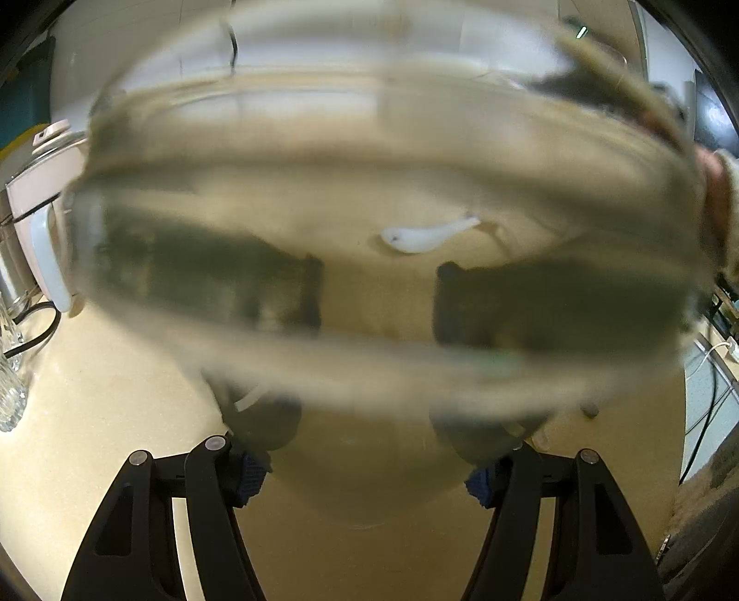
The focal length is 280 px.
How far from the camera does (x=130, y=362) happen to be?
0.169m

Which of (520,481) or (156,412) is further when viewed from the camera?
(156,412)

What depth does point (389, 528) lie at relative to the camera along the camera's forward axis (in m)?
0.110

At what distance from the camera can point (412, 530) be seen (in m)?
0.109

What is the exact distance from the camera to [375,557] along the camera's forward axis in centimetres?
9.8

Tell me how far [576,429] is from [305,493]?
0.181 m

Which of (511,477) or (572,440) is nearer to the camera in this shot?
(511,477)

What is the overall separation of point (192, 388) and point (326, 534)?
0.126m

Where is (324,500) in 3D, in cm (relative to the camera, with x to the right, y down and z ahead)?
(-1.8, 8.9, 11.2)

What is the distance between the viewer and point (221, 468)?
64 mm

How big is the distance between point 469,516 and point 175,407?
0.615ft

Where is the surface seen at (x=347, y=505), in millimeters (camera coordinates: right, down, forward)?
(-7, 90, 111)

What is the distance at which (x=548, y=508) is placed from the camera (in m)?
0.108

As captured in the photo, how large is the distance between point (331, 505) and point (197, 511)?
0.281ft

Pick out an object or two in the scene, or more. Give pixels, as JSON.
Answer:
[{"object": "white plastic spoon", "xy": [425, 236]}, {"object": "clear glass jar", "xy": [369, 185]}]

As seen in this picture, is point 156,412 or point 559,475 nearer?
point 559,475

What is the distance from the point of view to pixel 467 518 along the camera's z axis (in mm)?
112

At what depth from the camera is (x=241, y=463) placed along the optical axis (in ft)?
0.226
